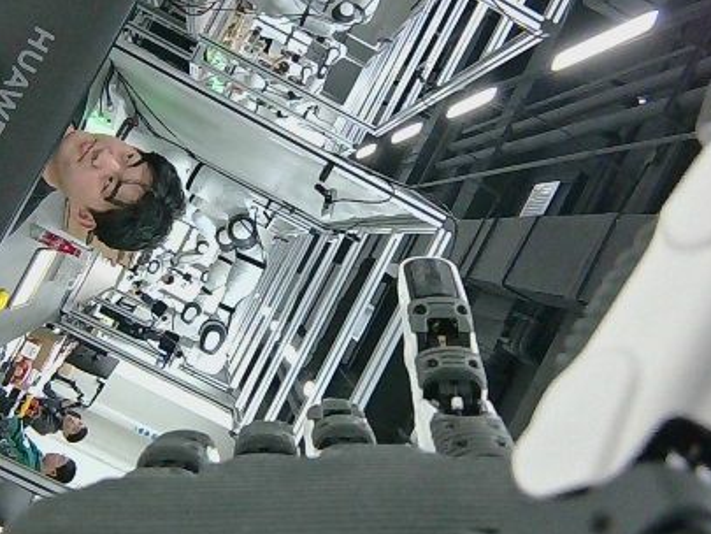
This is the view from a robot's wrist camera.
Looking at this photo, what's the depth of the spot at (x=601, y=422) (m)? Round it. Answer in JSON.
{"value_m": 0.08}
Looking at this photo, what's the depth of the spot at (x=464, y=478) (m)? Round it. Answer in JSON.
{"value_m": 0.10}
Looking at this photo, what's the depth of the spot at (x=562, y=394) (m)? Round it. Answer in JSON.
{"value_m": 0.09}
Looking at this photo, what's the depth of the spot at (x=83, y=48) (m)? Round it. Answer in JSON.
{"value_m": 0.65}
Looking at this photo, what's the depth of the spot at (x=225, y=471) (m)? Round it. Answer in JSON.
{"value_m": 0.11}
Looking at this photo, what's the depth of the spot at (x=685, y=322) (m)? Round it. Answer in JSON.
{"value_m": 0.08}
